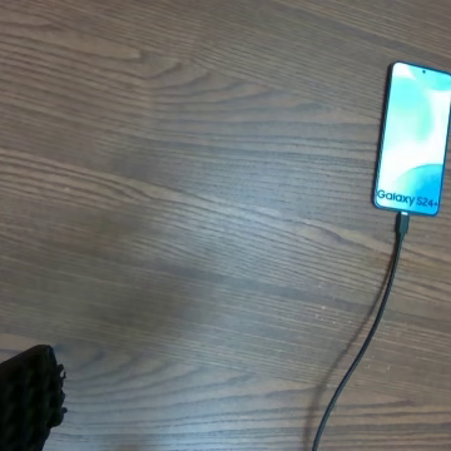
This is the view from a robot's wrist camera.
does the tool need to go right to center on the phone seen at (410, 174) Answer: Yep.
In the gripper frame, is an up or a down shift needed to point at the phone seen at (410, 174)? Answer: Down.
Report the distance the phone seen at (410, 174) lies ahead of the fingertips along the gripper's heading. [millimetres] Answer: 338 millimeters.
